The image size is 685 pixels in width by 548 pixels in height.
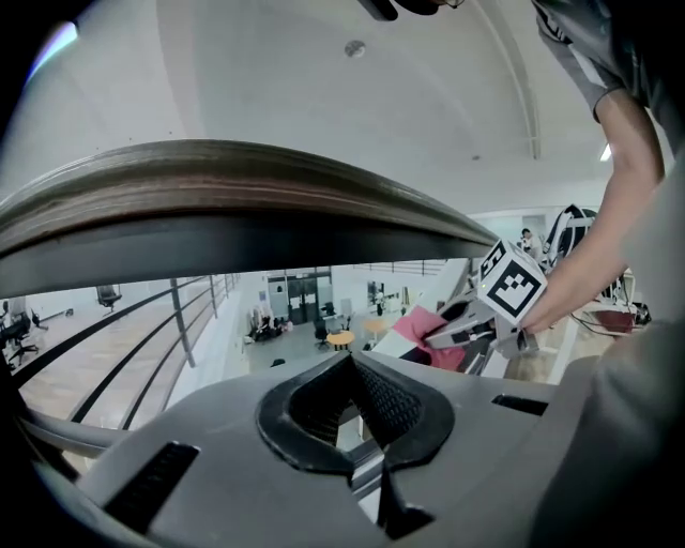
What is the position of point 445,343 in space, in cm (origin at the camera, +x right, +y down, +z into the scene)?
(15.1, 10.9, 21.7)

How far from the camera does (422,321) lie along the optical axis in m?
0.25

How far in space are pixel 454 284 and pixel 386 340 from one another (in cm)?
244.1

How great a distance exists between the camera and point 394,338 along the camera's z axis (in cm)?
250.3

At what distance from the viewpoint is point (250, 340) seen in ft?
20.85

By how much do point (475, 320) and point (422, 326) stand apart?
8.9 cm

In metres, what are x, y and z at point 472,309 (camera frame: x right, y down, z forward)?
(0.183, 0.055, 0.201)

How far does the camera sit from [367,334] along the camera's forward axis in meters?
6.81

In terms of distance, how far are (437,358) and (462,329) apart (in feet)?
0.28

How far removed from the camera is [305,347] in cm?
625.9

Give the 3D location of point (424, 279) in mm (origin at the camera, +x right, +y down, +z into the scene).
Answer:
(2953, 282, 5914)

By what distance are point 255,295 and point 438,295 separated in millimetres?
7295

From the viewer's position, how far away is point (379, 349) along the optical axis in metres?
2.42

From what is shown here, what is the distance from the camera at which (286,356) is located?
5.50 meters

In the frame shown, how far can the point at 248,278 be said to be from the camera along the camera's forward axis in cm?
678.8

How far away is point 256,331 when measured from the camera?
638.5 cm
